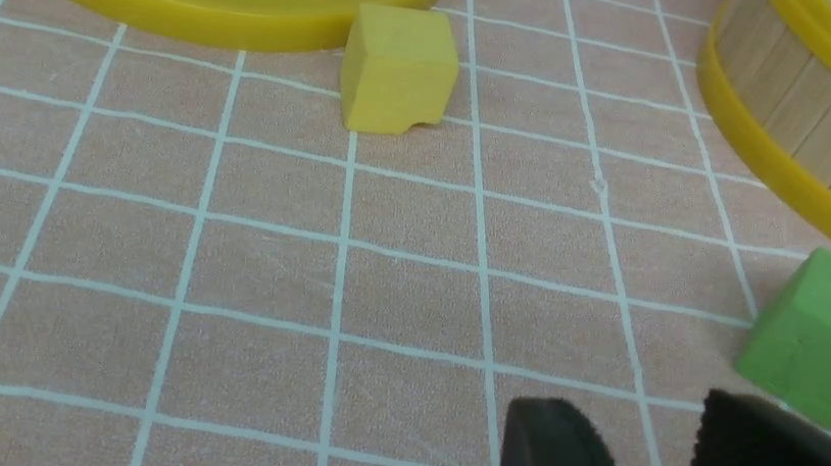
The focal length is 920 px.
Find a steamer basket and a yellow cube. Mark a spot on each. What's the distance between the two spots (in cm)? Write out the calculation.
Steamer basket: at (820, 104), depth ≈ 34.4 cm
Yellow cube: at (402, 58), depth ≈ 32.5 cm
Offset across the image ≈ 15.7 cm
Depth offset = 34.4 − 32.5 = 1.9 cm
Straight-line distance = √(offset across the image² + depth offset²) = √(15.7² + 1.9²) = 15.8 cm
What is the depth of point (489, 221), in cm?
32.5
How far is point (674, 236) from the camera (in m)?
0.339
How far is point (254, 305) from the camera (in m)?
0.277
